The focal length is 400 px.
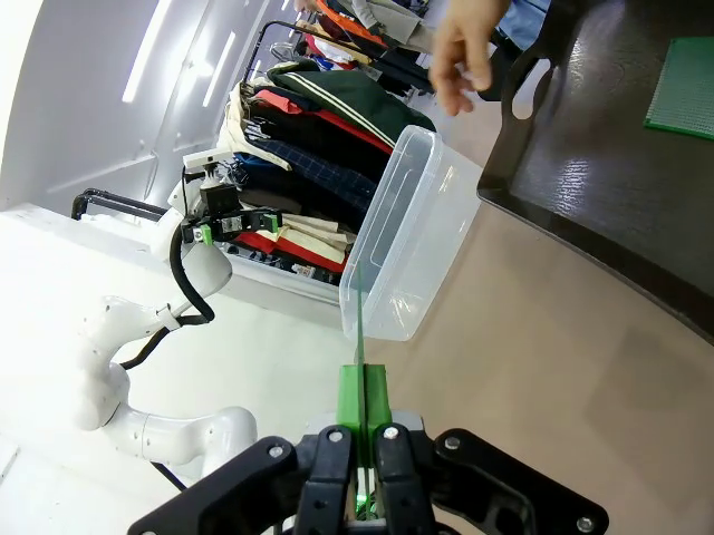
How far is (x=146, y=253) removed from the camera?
179.3cm

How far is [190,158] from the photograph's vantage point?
568 millimetres

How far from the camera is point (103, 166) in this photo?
102.22 inches

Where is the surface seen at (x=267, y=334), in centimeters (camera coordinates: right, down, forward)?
(-43.2, 28.2, 186.7)

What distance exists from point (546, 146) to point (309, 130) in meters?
1.371

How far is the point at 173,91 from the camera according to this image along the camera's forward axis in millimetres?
3419

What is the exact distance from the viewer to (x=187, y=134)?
4.430 meters

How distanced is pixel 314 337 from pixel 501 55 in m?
1.594

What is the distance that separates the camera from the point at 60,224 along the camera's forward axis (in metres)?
1.663

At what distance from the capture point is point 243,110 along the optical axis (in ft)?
5.350

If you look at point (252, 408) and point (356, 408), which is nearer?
point (356, 408)

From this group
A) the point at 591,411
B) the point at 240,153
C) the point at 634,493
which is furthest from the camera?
the point at 240,153

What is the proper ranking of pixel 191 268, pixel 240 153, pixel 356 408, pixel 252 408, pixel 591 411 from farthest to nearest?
1. pixel 252 408
2. pixel 240 153
3. pixel 191 268
4. pixel 591 411
5. pixel 356 408

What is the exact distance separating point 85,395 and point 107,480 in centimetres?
220.6

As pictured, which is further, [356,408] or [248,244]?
[248,244]

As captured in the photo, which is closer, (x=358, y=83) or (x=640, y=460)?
(x=640, y=460)

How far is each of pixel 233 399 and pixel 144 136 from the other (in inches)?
105.26

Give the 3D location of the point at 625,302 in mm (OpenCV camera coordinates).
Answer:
(208, 21, 265)

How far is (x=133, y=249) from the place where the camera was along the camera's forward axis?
177.1 centimetres

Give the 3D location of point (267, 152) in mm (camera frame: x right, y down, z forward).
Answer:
(-389, -529, 1637)

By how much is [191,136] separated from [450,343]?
195.86 inches

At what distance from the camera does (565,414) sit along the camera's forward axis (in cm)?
28.8

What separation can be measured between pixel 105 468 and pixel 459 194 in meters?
2.762
